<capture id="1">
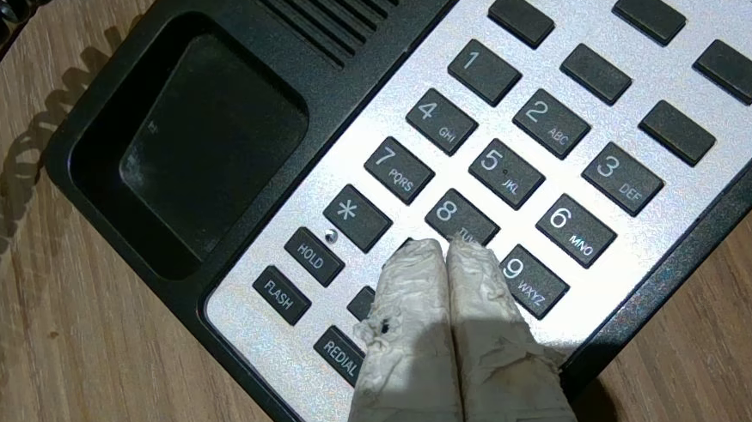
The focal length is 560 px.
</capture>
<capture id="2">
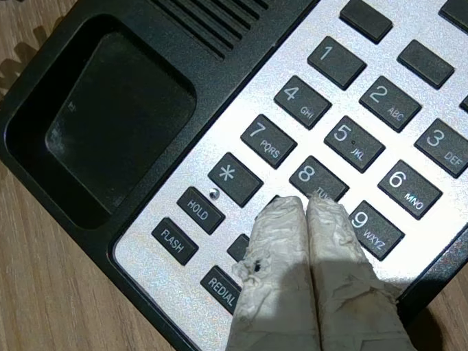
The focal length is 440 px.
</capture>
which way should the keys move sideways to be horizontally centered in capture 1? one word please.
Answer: left
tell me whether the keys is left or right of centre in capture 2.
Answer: right
